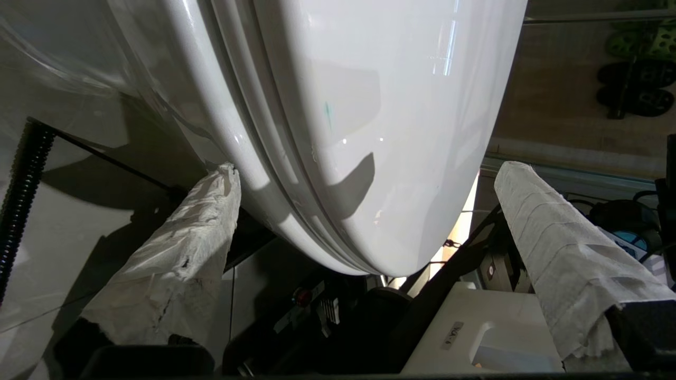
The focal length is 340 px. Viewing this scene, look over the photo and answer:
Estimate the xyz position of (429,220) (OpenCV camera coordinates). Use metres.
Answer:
(0.069, 0.018, 0.253)

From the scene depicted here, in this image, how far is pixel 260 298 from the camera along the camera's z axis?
1.386 ft

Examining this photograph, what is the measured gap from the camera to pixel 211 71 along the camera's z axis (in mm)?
124

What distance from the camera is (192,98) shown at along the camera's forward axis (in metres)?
0.134

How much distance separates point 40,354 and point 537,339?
0.625 meters

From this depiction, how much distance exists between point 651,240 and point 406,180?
0.489 meters

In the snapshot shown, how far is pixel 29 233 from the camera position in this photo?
43.0 cm

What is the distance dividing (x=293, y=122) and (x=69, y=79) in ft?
1.502

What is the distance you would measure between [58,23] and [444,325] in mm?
574

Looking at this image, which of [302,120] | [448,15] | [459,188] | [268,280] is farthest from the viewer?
[268,280]

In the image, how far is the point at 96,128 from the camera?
464 mm

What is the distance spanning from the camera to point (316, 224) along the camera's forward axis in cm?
17.3

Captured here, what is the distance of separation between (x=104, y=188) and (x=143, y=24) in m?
0.446

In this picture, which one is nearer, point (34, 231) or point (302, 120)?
point (302, 120)

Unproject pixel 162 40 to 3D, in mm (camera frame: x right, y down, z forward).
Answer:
(-64, -58, 126)

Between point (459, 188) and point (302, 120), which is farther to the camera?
point (459, 188)

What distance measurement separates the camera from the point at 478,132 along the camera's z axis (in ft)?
0.979

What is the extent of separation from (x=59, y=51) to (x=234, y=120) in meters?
0.439

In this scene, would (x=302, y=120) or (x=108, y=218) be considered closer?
(x=302, y=120)

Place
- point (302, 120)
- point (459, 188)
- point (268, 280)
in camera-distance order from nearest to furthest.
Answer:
point (302, 120) < point (459, 188) < point (268, 280)

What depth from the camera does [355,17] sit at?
12.8 cm

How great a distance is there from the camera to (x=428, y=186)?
232mm

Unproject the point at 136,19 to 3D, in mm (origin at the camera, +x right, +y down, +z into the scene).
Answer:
(-77, -68, 131)
